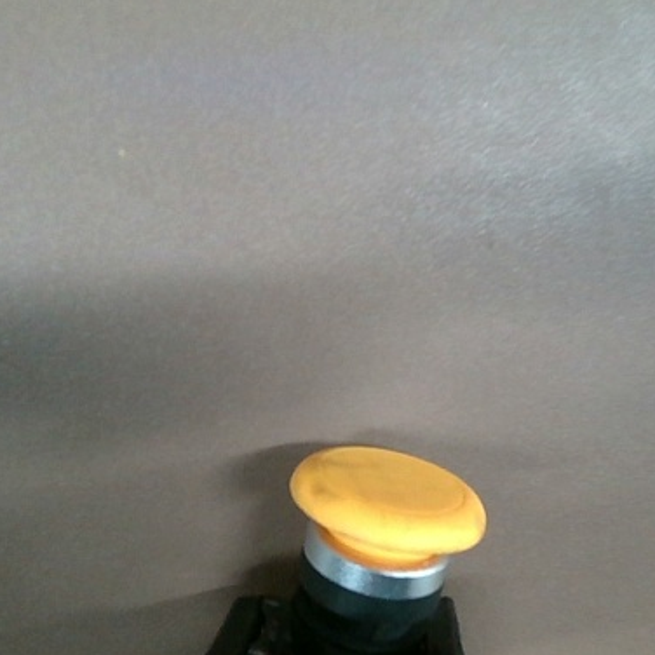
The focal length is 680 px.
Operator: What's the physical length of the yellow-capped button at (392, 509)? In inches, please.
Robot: Best guess, 1.5 inches.
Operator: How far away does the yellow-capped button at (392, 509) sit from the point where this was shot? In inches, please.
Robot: Maybe 5.0 inches.
